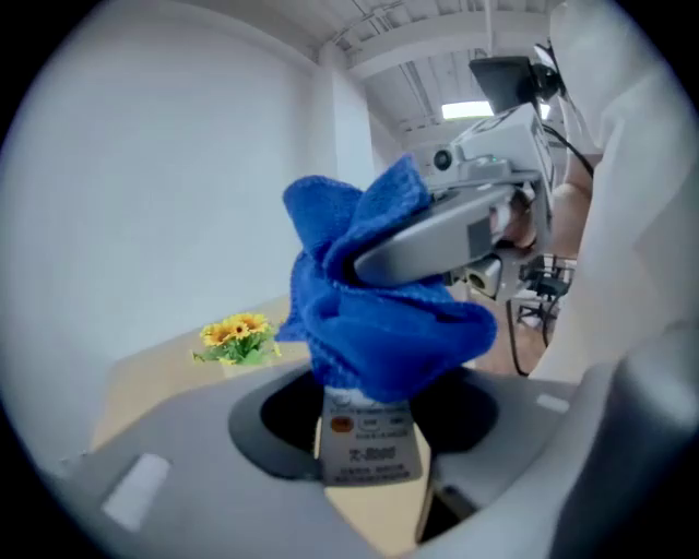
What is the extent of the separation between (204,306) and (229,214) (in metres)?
0.433

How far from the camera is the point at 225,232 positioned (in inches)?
24.78

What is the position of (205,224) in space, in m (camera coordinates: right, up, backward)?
(-0.632, 0.222, -0.552)

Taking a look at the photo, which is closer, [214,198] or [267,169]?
[214,198]

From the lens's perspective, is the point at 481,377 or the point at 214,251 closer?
the point at 481,377

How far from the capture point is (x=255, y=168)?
0.683 m

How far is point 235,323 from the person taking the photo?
0.310 meters

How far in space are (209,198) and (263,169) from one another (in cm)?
32.8

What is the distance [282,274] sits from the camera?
2.953ft

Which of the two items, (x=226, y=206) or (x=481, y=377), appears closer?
(x=481, y=377)

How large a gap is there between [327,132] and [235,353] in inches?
51.32

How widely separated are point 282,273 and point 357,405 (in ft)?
3.062

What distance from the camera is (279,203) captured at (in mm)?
831

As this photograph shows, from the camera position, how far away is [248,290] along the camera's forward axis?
0.750 m

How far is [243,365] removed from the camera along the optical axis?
28.8 cm

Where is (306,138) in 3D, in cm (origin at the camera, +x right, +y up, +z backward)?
(-30.9, 92.7, -89.0)

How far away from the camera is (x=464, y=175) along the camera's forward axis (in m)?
0.121
